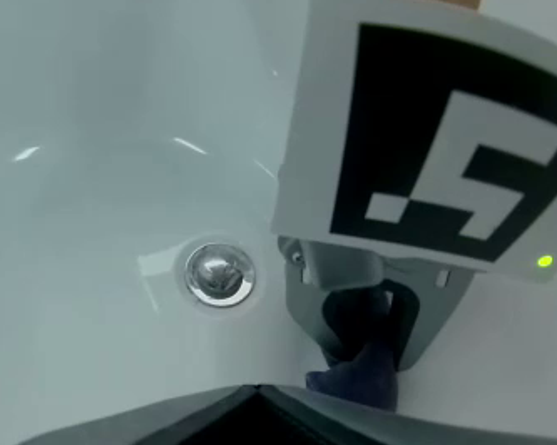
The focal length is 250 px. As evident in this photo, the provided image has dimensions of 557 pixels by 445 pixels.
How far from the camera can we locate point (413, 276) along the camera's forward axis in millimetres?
110

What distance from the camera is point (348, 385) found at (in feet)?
0.38

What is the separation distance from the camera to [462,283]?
0.11 metres

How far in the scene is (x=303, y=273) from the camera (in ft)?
0.39

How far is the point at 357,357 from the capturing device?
0.13 meters

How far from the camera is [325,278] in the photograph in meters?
0.10
